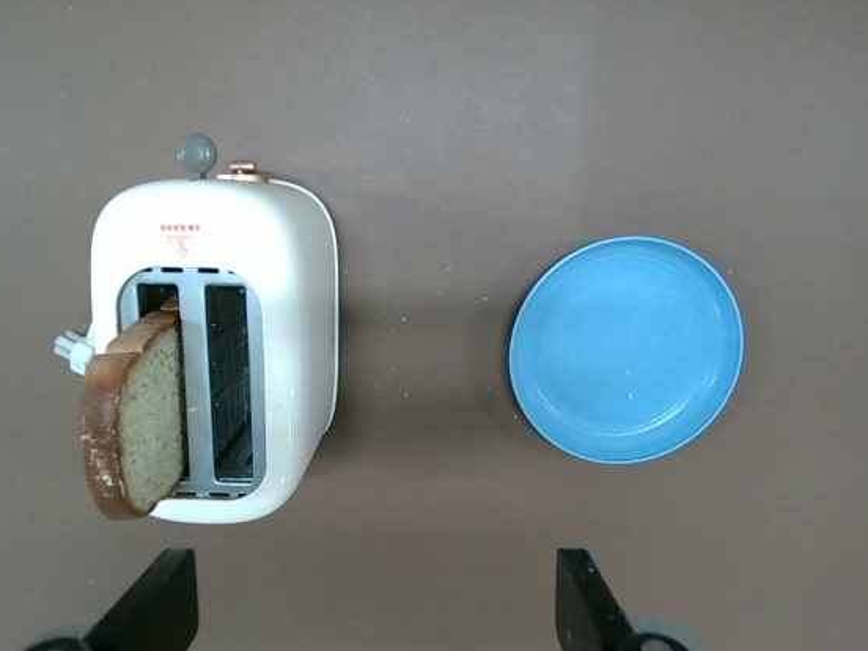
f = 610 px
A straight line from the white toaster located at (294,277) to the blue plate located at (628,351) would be 30.8 cm long.
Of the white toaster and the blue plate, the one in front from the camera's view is the white toaster.
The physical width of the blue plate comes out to 19.9 cm.
